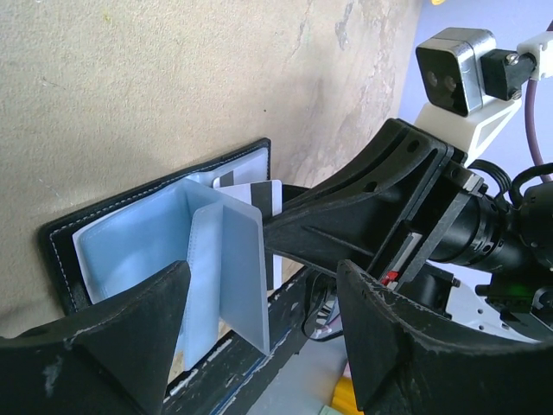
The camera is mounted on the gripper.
Question: the camera and the surface at (384, 360) less than 0.2 m apart?
Answer: Yes.

Question: Please determine whether the surface at (488, 212) is closer to the camera than the surface at (200, 87).
Answer: No.

Question: What's the depth of the surface at (369, 296) in this frame?
Answer: I'd estimate 0.098 m.

Question: For my depth test, please say which of the surface at (180, 55) and the surface at (413, 120) is the farther object.
Answer: The surface at (413, 120).

Question: What is the distance between the camera and the surface at (50, 178)?
Answer: 0.121 m.

